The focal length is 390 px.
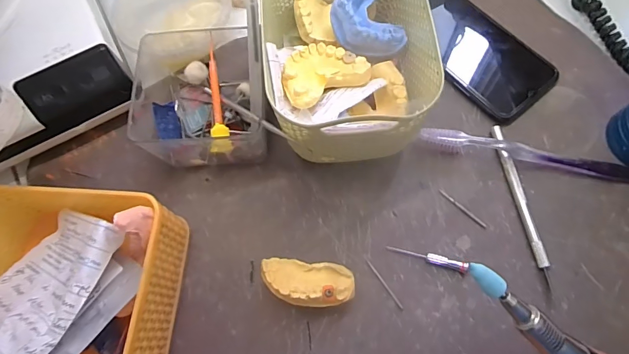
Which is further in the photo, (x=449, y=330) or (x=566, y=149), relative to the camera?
(x=566, y=149)

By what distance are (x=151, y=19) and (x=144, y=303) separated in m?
0.27

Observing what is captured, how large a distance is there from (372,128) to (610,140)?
0.693 feet

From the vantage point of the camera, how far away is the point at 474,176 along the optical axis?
319 millimetres

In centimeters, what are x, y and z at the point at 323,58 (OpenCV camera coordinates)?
(0.7, -9.6, 31.7)

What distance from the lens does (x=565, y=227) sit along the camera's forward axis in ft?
0.98

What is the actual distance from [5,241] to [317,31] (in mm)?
292

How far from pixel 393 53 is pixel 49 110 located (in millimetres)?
275

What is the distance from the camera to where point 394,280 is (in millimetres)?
291

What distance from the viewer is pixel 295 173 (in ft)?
1.07

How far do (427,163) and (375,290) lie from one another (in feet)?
0.37

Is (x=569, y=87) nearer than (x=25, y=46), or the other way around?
(x=25, y=46)

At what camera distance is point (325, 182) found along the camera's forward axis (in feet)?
1.06

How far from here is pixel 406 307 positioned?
28.4cm

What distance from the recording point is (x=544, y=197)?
308 mm

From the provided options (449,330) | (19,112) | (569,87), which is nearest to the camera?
(19,112)

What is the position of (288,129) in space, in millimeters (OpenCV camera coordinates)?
(-19, -35, 285)

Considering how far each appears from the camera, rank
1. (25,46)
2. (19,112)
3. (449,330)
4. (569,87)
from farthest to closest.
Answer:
(569,87), (25,46), (449,330), (19,112)

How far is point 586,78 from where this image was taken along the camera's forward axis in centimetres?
34.5

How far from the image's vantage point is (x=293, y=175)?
326 millimetres

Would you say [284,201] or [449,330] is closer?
[449,330]

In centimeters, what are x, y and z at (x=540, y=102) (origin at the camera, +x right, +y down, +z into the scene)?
(19.6, -6.4, 34.0)

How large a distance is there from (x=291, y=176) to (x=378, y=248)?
0.300 feet
